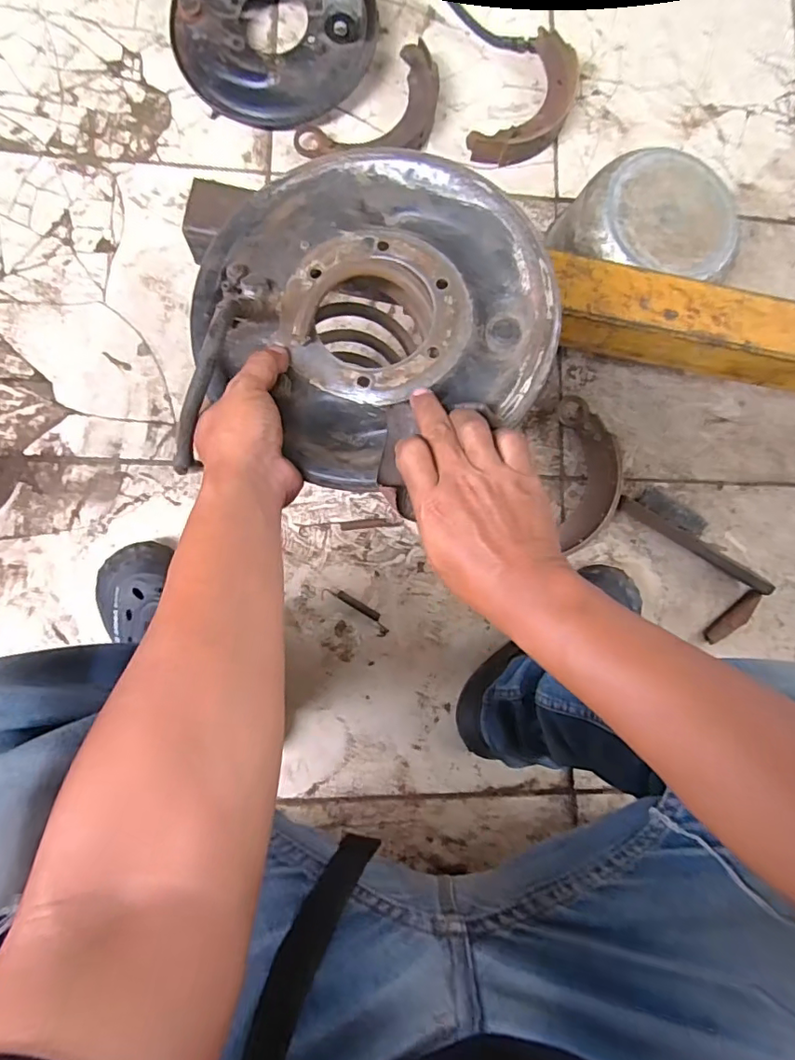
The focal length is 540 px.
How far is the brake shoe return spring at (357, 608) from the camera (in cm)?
68.3
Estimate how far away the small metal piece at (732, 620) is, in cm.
73.7
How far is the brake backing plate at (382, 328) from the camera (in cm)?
40.0
